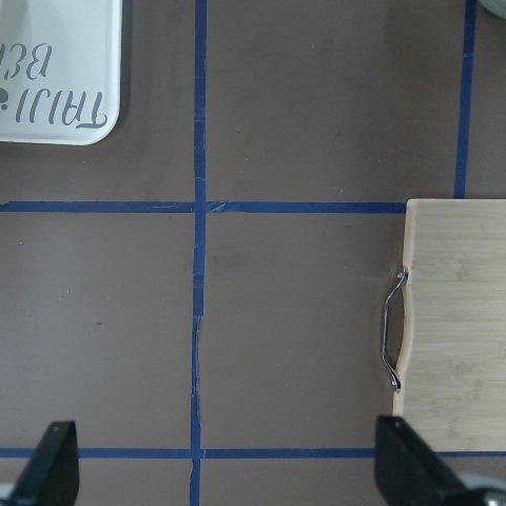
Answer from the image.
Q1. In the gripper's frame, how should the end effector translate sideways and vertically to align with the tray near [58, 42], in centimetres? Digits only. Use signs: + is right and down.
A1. -12.5, -21.6

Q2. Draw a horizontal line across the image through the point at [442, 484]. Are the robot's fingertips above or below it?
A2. above

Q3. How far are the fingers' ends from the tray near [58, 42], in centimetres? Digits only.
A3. 38.0

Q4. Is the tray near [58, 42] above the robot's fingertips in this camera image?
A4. yes

